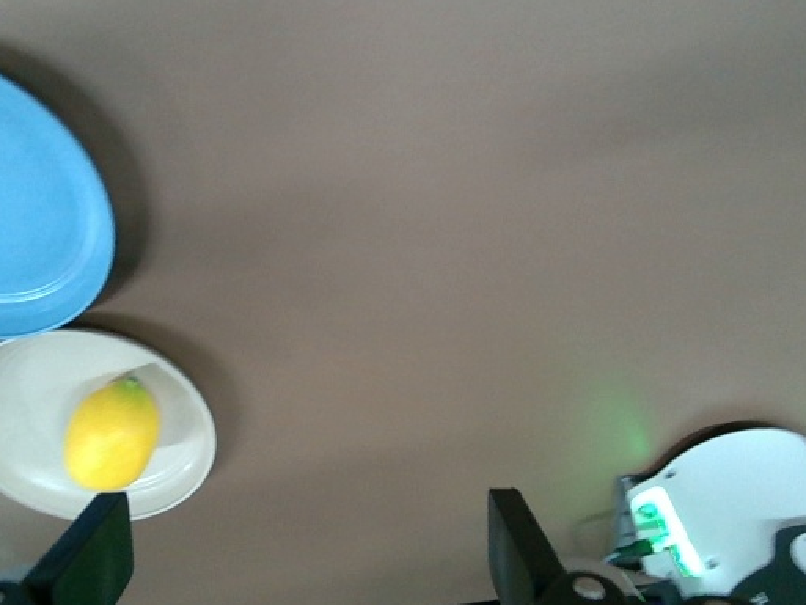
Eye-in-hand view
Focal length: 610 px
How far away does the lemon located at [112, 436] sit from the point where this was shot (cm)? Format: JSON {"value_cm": 43.1}
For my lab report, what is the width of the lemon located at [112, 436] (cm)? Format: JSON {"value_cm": 6.3}
